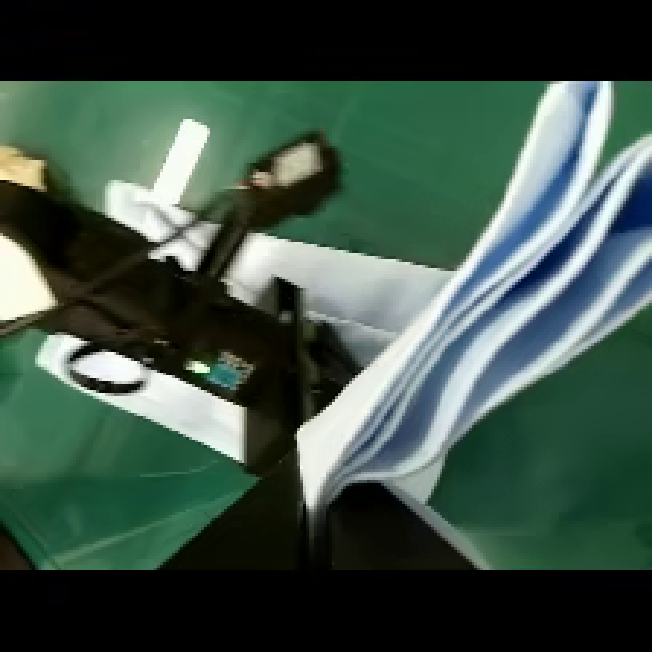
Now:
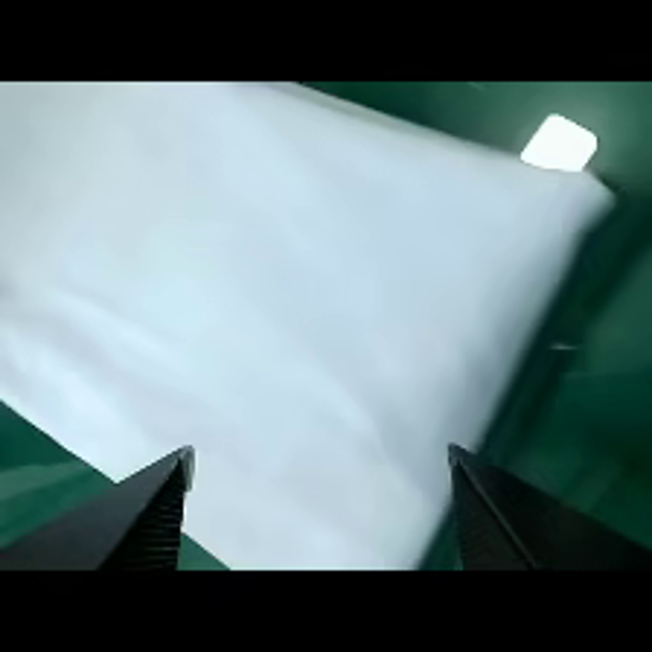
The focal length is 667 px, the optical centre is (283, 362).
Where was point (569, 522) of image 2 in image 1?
on the gripper
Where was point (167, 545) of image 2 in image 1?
on the gripper
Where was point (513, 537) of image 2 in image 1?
on the gripper
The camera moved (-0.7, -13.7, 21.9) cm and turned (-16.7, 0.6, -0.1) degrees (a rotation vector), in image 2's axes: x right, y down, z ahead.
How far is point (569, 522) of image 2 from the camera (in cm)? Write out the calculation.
In image 1: it moves with the camera, so can't triangulate
Depth by eye ~ 11.9 cm
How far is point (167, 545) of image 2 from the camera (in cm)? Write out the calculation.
In image 1: it moves with the camera, so can't triangulate
Depth by eye ~ 15.0 cm
